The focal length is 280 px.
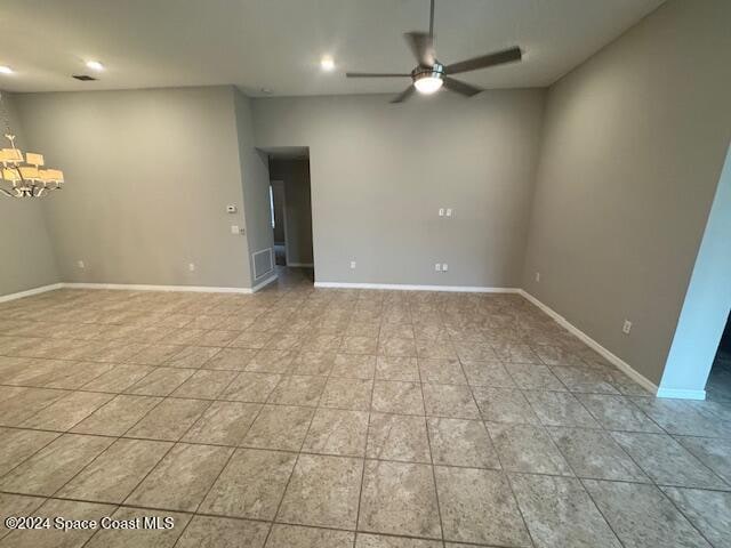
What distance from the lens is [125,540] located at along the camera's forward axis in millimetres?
1335

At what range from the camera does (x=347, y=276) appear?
5234 millimetres

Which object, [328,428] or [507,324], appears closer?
[328,428]

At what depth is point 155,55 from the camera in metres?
3.33

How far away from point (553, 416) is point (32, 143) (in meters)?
8.03

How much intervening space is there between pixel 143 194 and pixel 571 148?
649 centimetres

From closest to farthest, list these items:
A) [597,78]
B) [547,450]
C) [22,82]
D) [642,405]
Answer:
[547,450] → [642,405] → [597,78] → [22,82]

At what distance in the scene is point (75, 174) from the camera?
15.4ft

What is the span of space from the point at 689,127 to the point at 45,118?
8.14 m

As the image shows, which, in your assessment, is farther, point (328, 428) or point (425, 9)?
point (425, 9)

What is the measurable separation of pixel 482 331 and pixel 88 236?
663cm

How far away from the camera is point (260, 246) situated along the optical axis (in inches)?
206

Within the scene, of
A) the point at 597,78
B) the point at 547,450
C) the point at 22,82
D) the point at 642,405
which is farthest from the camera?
the point at 22,82

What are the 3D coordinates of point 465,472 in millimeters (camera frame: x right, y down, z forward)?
(598, 1186, 1680)

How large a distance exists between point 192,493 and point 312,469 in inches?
25.7

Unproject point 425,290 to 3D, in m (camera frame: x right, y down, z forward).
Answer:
(1.09, 0.30, 5.08)

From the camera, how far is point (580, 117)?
11.4ft

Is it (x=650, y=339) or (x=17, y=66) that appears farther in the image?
(x=17, y=66)

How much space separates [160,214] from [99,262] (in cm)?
154

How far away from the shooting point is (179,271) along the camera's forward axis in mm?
4957

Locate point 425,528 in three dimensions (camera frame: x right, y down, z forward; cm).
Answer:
(30, 125, 138)

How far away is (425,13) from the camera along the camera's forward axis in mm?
2535

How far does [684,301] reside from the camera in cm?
215
